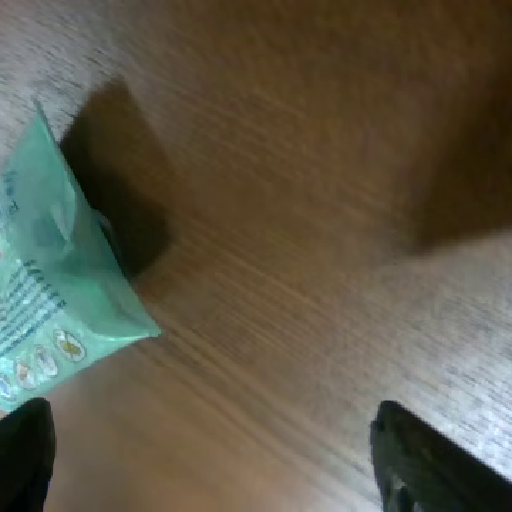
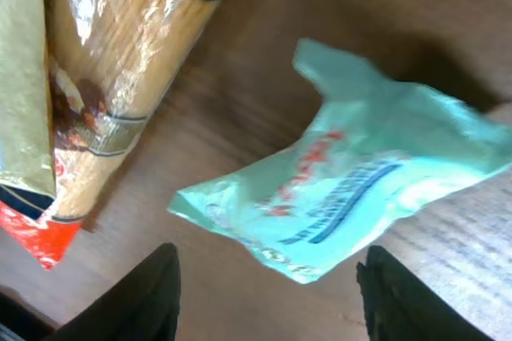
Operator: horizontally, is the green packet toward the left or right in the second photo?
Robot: right
